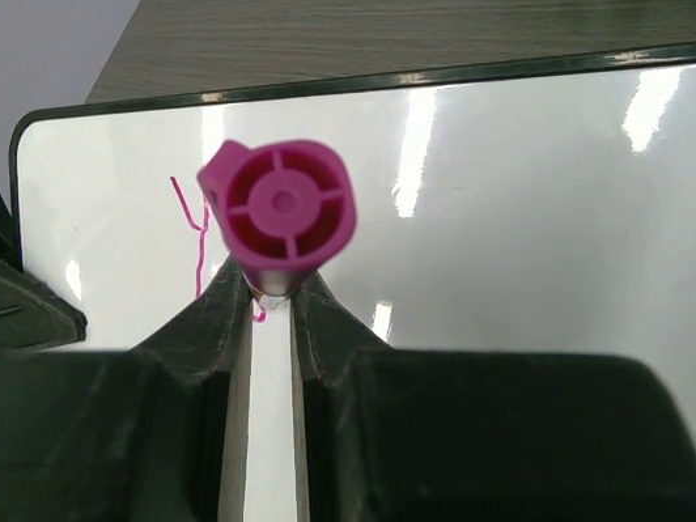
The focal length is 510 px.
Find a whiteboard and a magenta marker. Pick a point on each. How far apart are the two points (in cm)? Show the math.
Whiteboard: at (529, 207), depth ≈ 15.4 cm
Magenta marker: at (281, 195), depth ≈ 6.3 cm
Offset across the image ≈ 7.5 cm
Depth offset = 15.4 - 6.3 = 9.1 cm
Total distance = √(offset across the image² + depth offset²) = √(7.5² + 9.1²) = 11.8 cm
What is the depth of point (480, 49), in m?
0.359
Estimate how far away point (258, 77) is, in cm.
48.9
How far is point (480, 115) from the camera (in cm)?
15.8
